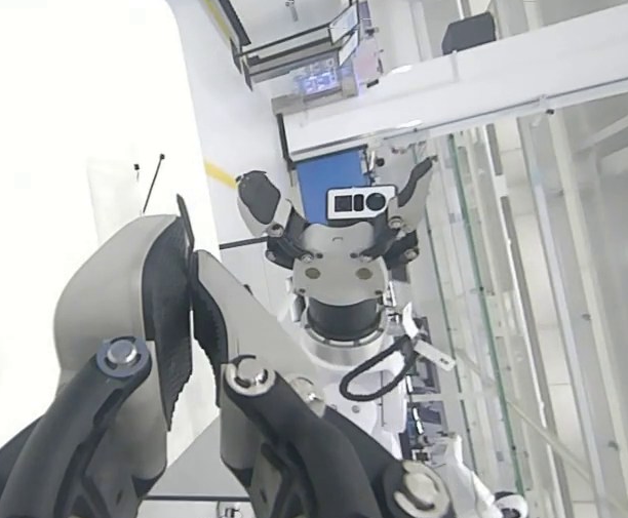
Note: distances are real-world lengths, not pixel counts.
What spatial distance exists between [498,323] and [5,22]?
238.49 inches

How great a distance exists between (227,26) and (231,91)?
1.761ft

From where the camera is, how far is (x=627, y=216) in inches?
199.59

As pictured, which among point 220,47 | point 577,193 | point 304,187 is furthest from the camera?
point 577,193

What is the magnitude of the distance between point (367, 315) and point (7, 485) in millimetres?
349

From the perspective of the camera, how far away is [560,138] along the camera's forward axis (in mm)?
5263

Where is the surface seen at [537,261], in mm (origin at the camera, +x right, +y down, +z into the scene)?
(2235, 9, 5663)

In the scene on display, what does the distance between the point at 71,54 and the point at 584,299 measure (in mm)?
5737

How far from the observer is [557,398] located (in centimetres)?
565.6

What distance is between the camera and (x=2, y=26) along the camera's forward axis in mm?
271

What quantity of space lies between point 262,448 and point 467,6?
6.056m

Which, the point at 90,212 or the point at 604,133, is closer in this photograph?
the point at 90,212

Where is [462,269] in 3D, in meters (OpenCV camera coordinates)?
(1.594, 0.109, 5.903)

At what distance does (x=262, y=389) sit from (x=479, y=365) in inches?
243.08

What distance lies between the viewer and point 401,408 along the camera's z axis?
0.455 m

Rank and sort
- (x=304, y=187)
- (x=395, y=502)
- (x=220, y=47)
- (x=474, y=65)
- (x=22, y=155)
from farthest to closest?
(x=304, y=187), (x=474, y=65), (x=220, y=47), (x=22, y=155), (x=395, y=502)

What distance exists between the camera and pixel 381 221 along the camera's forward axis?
1.207 ft

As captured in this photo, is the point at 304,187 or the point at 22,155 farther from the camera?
the point at 304,187

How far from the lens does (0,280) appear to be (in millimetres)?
237

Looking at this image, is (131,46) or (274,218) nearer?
(274,218)

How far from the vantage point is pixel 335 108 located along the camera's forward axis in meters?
4.443

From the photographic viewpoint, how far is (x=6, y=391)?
22.9 cm

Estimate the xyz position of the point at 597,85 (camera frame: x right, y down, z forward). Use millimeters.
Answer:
(1974, -1277, 3992)
